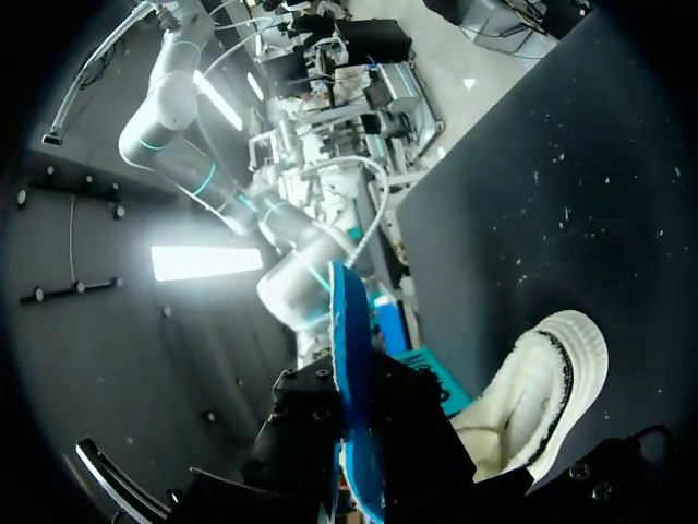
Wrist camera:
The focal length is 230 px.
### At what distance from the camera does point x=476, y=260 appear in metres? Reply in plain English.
Close to 0.261 m.

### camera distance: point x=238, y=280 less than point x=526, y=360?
No.

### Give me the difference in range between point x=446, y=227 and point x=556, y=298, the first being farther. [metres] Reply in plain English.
Around 0.197 m deeper.

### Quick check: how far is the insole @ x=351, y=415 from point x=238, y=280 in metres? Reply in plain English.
roughly 5.085 m

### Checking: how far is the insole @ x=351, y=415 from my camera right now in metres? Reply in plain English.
About 0.078 m.

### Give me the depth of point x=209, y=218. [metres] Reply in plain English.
Depth: 3.514 m.

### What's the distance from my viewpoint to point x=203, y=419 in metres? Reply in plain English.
It's 2.024 m away.

